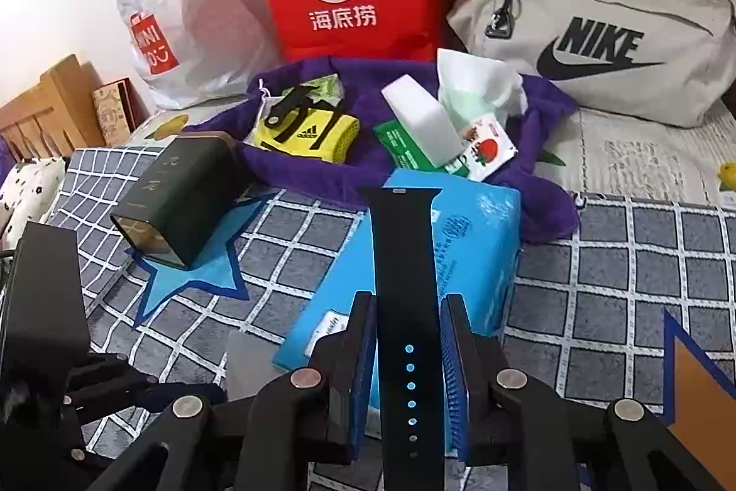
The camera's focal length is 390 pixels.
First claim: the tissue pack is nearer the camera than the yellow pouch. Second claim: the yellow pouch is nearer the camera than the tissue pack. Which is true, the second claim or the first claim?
the first claim
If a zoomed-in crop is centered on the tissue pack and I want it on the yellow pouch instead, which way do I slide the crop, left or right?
left
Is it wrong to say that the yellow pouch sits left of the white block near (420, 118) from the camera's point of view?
no
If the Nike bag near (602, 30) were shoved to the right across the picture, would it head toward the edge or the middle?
the edge
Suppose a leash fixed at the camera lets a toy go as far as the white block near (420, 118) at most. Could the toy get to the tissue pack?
yes
